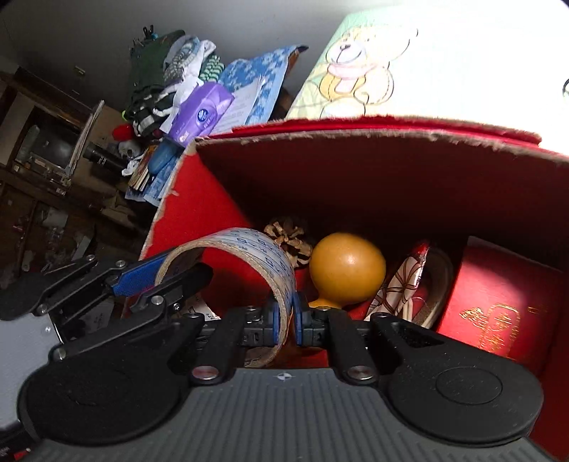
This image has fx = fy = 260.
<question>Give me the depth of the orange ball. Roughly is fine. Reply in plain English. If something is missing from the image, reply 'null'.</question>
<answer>From where the picture was taken, the orange ball is about 176 mm away.</answer>
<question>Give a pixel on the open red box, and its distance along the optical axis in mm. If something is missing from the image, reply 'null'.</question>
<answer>(355, 142), 124 mm</answer>
